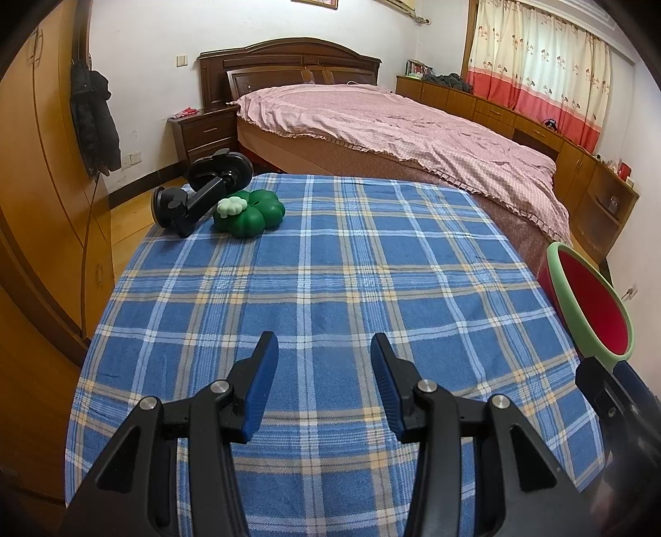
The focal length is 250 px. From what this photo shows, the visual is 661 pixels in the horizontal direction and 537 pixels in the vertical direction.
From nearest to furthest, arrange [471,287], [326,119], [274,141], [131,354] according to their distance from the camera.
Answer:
[131,354] < [471,287] < [326,119] < [274,141]

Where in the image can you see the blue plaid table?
(331, 269)

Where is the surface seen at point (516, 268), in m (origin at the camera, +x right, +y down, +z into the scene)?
(0.269, -0.007, 0.289)

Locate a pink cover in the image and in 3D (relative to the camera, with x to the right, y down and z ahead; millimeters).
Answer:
[405,124], at (423, -809, 1164)

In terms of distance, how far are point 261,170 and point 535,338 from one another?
1666 millimetres

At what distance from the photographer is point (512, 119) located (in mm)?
1876

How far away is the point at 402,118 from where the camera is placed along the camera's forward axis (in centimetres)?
127.5

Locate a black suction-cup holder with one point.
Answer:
(198, 190)

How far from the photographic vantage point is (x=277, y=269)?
0.878 ft

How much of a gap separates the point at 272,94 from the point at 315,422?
1.952 m

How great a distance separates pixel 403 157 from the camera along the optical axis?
82.9 cm

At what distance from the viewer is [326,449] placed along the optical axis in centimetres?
14.7

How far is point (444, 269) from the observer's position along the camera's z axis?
27.9cm

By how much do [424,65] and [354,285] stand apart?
3.835 meters

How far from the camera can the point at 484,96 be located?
2.037 meters

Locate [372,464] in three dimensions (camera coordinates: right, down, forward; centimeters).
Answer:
(3.2, 13.3, 13.9)

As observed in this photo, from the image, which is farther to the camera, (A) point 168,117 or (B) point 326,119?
(A) point 168,117

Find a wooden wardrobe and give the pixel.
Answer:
[46, 174]

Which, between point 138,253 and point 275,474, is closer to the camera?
point 275,474

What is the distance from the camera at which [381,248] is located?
0.301m

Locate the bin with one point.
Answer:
(595, 306)

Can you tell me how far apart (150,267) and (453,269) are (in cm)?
37.4
